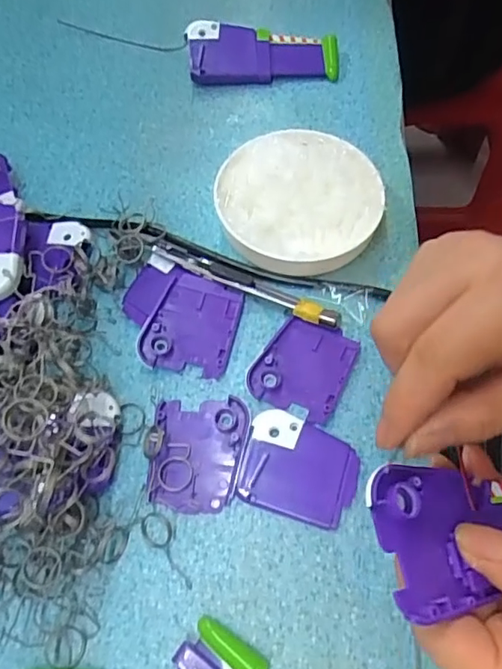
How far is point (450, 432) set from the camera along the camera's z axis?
0.187 meters

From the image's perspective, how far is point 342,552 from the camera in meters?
0.275

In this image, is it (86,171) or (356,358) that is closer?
(356,358)

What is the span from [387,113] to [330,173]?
0.094 m

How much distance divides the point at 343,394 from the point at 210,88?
266 mm

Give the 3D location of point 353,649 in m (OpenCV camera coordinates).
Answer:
(0.050, 0.151, 0.257)

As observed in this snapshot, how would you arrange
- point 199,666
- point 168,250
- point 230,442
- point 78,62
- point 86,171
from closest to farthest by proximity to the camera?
point 199,666 → point 230,442 → point 168,250 → point 86,171 → point 78,62

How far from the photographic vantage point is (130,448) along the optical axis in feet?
0.992

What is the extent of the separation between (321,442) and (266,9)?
390mm

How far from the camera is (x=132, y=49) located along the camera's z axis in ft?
1.440

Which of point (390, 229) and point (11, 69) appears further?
point (11, 69)

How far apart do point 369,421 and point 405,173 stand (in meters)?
0.187

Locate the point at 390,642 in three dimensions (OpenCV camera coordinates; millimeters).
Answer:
(68, 148, 258)

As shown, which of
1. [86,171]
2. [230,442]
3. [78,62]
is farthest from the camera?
[78,62]

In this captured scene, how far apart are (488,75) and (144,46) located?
552mm

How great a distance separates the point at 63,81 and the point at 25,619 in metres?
0.379

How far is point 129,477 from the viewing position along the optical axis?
0.297 m

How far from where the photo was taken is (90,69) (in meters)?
0.429

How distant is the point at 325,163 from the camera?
349mm

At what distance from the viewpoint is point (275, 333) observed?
32.1cm

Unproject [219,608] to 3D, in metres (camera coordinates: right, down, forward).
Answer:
(-0.015, 0.135, 0.268)

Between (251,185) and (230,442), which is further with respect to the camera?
(251,185)

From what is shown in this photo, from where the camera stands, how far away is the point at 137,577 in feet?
0.903
